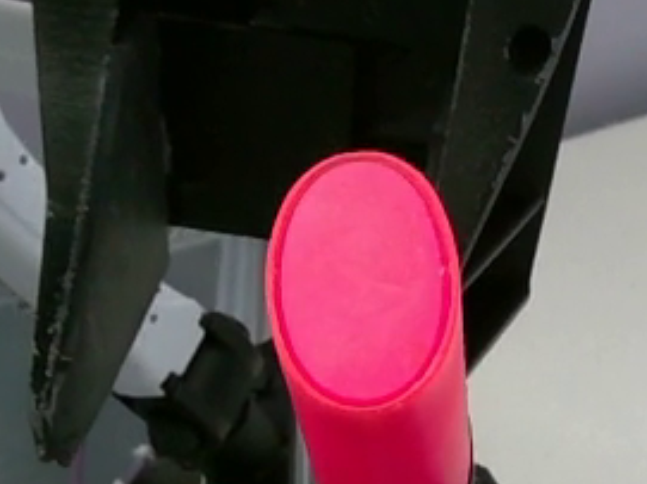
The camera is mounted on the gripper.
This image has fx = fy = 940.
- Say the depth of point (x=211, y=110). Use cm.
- Maybe 20.7 cm.
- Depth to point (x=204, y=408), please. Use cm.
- Roughly 59.8 cm.
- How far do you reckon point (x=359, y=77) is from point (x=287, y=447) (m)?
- Approximately 0.528 m.
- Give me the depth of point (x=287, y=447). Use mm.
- 690 mm.
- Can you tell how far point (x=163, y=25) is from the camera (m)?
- I'd say 0.197 m.
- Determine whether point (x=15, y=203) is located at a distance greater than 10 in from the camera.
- yes
